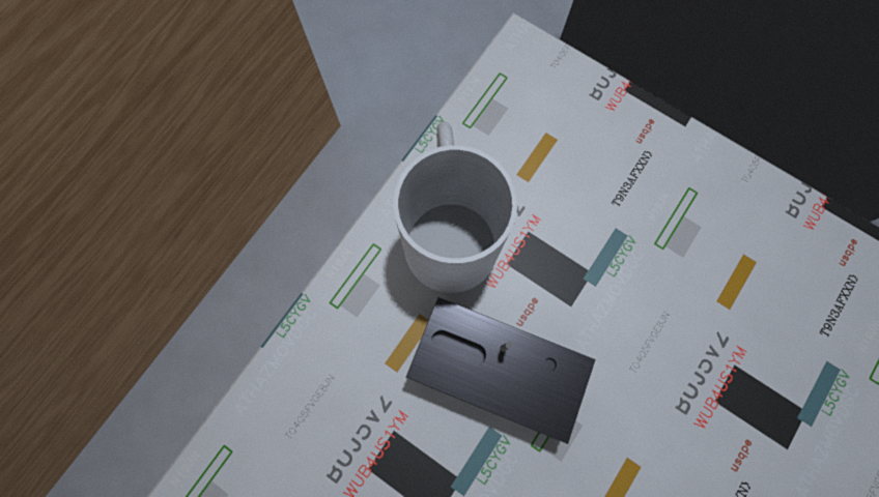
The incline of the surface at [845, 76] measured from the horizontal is 90°.
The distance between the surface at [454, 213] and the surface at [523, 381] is 14.7 cm.
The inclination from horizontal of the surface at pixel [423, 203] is 90°.
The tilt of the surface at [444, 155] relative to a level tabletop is 89°.
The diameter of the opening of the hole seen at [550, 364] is 0.9 cm.
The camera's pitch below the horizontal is 76°.
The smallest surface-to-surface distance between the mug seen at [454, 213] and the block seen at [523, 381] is 1.0 cm.
